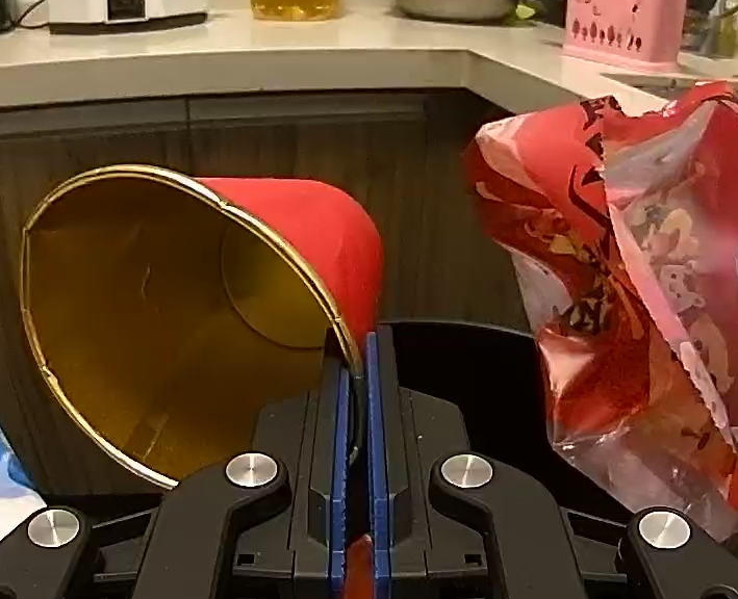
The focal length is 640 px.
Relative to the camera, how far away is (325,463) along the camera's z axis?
9.1 cm

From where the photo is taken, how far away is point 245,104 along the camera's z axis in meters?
0.703

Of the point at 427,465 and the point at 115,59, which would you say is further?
the point at 115,59

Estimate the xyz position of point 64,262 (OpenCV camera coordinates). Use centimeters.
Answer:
(-7.1, -0.7, 13.6)

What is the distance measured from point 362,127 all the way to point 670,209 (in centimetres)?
65.1

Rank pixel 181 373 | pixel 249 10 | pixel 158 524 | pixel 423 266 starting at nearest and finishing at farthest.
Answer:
pixel 158 524 → pixel 181 373 → pixel 423 266 → pixel 249 10

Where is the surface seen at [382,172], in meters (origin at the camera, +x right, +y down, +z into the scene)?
(0.017, -0.160, 0.787)

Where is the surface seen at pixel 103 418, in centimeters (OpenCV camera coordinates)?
(-6.3, 3.0, 14.2)

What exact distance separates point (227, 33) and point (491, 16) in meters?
0.497

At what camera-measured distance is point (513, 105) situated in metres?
0.615

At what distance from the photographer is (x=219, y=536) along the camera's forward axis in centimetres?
7.4

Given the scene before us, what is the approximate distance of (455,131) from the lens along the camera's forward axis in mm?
782

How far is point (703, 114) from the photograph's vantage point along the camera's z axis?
12.9 cm

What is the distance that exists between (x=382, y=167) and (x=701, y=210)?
670 mm

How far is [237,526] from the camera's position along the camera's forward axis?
3.10 inches

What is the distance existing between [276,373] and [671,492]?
110 mm

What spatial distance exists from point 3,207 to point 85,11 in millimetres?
325

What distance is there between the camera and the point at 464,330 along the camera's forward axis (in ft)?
1.109

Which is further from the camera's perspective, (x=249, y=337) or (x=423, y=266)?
(x=423, y=266)

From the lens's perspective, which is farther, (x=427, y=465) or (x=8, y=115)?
(x=8, y=115)

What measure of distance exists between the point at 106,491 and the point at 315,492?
0.998 meters

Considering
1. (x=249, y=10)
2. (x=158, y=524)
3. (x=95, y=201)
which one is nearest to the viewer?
(x=158, y=524)

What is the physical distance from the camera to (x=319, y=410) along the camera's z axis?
103mm
